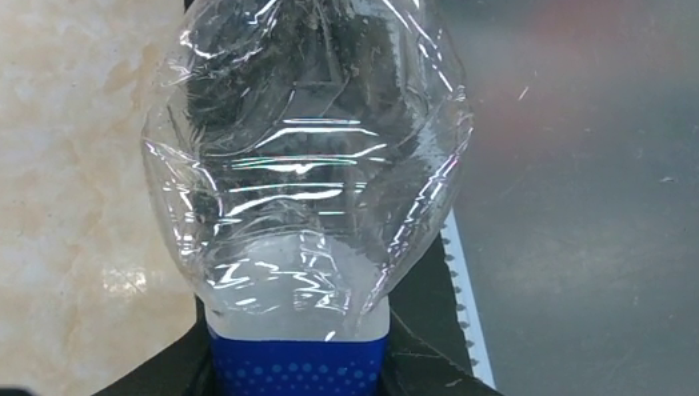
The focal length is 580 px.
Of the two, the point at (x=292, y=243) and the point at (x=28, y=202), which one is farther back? the point at (x=28, y=202)
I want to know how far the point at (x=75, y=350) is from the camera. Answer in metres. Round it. 0.28 metres
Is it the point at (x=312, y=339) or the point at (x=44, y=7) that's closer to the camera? the point at (x=312, y=339)
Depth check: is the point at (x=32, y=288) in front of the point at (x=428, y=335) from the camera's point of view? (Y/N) Y
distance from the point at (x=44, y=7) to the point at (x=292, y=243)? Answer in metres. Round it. 0.36 metres
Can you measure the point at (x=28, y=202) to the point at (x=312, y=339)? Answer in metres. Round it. 0.28 metres
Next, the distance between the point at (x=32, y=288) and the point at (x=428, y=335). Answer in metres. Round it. 0.22 metres
